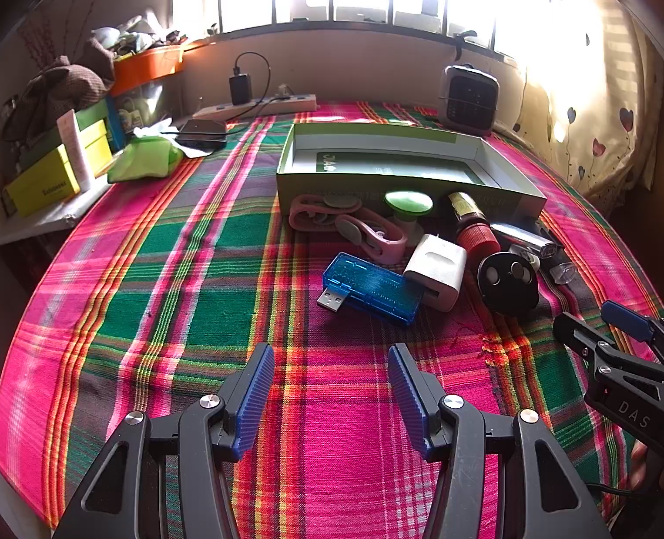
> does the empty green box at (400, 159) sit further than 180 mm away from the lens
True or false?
True.
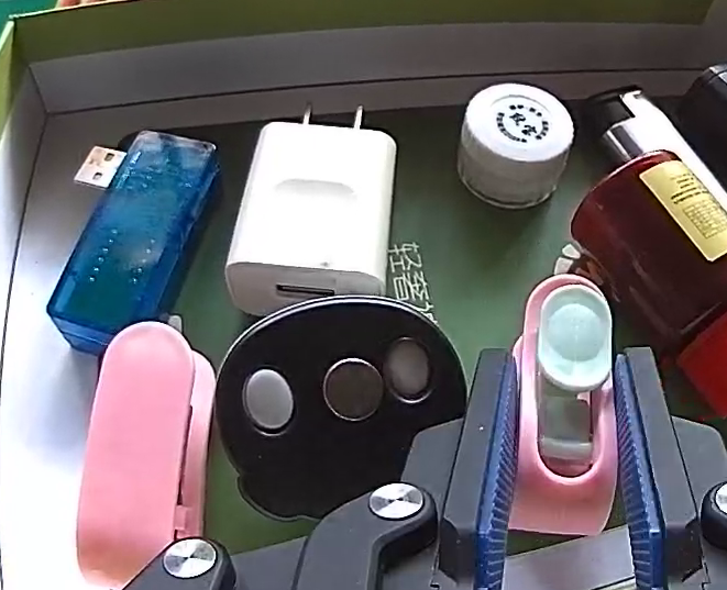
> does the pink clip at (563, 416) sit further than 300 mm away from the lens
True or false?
False.
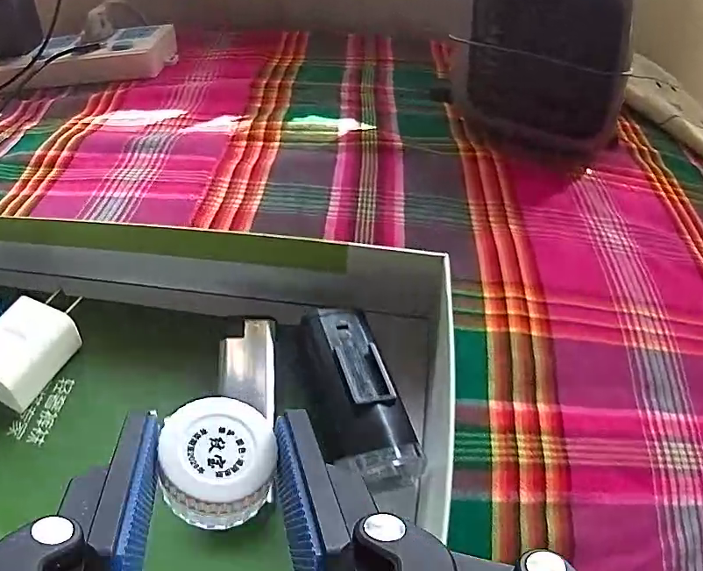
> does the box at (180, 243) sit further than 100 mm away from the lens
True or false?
True.
